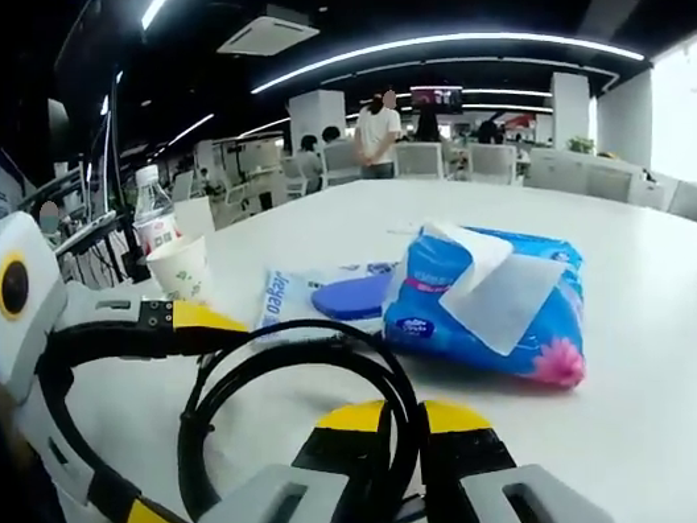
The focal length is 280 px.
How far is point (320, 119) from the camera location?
3826mm

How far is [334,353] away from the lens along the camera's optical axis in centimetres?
14.8

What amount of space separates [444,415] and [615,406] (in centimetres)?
15.0

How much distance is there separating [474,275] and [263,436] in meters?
0.17

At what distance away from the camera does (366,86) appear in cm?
408.9

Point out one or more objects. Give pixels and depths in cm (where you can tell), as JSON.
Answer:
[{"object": "flat blue-and-white packet", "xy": [288, 297], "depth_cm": 28.3}, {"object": "blue tissue pack", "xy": [491, 301], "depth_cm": 15.6}, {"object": "paper cup", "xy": [182, 268], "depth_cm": 24.5}, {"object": "water bottle", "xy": [153, 214]}, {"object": "blue oval disc", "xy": [349, 297], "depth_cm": 25.8}, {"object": "cable", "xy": [280, 354]}]

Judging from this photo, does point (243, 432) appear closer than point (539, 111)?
Yes

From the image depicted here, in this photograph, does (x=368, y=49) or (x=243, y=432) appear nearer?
(x=243, y=432)

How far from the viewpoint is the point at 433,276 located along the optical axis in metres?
0.18

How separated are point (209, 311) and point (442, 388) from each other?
0.539ft

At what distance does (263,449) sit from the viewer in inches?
5.60

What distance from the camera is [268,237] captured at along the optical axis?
1.838ft

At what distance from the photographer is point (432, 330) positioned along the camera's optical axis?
170 millimetres

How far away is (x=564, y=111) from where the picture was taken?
9.195ft

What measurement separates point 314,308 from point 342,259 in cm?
14.0

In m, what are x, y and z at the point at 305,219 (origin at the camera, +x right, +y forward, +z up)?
(-0.101, 0.645, 0.097)

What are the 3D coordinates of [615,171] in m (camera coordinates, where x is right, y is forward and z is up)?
(1.043, 0.687, 0.398)

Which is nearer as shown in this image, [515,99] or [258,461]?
[258,461]
